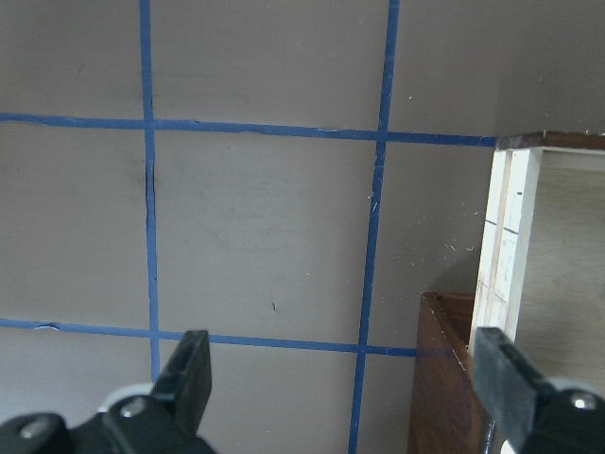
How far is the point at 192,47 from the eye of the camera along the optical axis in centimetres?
43.4

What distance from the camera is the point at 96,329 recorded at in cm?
50.8

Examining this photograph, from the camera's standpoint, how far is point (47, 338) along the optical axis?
0.51 m

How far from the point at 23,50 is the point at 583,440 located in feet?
1.77

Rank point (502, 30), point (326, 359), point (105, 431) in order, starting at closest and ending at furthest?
point (105, 431)
point (502, 30)
point (326, 359)

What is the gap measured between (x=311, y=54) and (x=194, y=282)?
27.0cm

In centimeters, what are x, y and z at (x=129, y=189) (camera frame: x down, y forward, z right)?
(-3.9, 46.9, -19.1)

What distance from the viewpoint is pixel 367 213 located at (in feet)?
1.52

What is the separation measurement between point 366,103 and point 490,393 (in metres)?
0.35

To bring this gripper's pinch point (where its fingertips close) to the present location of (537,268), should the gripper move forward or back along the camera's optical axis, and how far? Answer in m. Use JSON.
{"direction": "forward", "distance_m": 0.190}

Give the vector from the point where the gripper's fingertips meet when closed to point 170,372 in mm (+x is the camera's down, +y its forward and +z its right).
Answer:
(0, -43, -48)

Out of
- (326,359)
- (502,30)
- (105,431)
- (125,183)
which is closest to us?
(105,431)

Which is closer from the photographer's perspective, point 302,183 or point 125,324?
point 302,183

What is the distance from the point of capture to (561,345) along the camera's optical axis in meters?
0.36

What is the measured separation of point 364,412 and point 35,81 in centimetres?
50.6

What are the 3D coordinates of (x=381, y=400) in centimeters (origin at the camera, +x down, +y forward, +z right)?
(20.2, 51.2, 8.3)

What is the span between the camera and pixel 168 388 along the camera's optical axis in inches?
4.30

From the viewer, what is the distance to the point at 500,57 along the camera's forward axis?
16.70 inches

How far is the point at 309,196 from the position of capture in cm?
46.2

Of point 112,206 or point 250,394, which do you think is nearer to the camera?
point 112,206

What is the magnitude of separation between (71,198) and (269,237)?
0.713ft

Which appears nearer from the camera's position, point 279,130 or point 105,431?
point 105,431

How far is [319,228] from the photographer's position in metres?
0.47

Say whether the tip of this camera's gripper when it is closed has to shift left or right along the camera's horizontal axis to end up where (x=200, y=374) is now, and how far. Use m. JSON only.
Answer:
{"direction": "left", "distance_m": 0.044}

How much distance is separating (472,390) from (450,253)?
0.599 ft

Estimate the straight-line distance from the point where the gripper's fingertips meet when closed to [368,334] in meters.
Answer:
0.35

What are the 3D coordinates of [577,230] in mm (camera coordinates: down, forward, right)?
(3, 344, 209)
